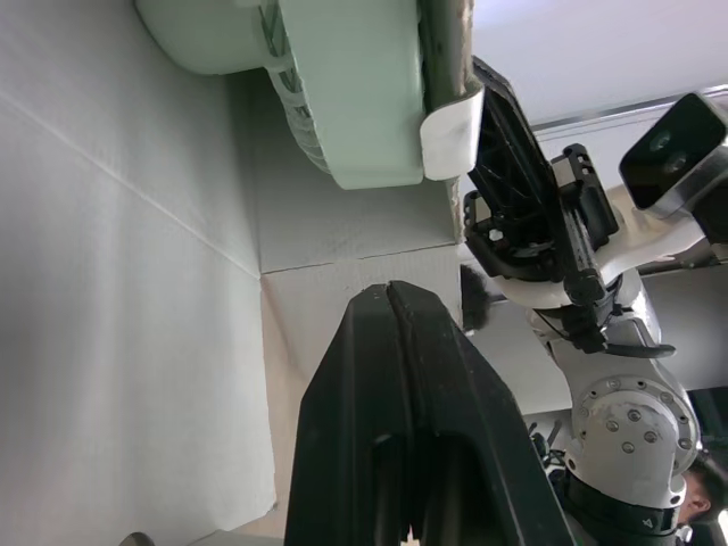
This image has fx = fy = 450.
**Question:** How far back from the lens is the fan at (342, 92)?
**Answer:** 9.8 centimetres

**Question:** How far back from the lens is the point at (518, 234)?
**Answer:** 20.3 centimetres

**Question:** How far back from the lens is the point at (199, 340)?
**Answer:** 13.5 centimetres

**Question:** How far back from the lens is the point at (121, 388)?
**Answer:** 9.9 centimetres

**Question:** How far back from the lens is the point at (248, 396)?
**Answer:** 16.3 centimetres

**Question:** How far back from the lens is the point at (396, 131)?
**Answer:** 11.0 centimetres

